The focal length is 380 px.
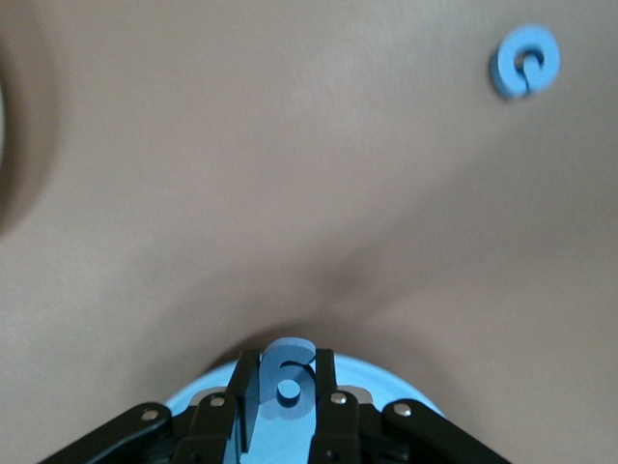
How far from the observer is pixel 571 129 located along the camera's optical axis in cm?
20.2

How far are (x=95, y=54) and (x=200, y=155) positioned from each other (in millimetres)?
75

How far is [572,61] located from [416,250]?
0.426 feet

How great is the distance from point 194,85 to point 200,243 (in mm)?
85

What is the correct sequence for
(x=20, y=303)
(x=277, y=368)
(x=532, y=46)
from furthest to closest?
(x=20, y=303) > (x=532, y=46) > (x=277, y=368)

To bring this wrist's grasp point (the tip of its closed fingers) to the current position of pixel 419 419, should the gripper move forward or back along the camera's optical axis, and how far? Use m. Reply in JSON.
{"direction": "back", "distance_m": 0.060}

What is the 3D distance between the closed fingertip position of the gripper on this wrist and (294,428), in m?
0.08

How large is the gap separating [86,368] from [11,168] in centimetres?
12.0

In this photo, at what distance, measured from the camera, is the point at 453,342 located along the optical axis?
8.53 inches

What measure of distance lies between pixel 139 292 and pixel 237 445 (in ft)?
0.41

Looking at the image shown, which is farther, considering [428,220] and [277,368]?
[428,220]

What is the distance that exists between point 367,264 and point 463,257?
5.5 cm

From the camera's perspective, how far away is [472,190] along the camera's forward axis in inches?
8.10

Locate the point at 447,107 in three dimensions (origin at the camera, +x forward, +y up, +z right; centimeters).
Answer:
(20.0, 6.7, 7.3)

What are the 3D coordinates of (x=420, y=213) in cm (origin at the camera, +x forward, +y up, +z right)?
(20.7, 1.1, 6.1)

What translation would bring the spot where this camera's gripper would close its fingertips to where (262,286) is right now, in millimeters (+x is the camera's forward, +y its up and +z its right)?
(48, 30, -17)

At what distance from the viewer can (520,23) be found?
194 millimetres

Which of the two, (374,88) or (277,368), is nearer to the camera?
(277,368)

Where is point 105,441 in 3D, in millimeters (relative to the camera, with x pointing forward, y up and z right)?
(97, -54, -54)

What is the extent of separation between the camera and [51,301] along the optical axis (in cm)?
21.2

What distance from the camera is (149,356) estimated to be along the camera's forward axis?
0.22 m

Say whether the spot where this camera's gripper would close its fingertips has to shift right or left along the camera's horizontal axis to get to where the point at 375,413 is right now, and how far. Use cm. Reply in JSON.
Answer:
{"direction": "right", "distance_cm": 3.1}

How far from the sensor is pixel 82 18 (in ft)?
0.63

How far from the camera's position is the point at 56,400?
0.723 feet

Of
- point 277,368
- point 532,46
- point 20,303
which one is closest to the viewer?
point 277,368

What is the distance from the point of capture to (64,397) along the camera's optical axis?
220mm
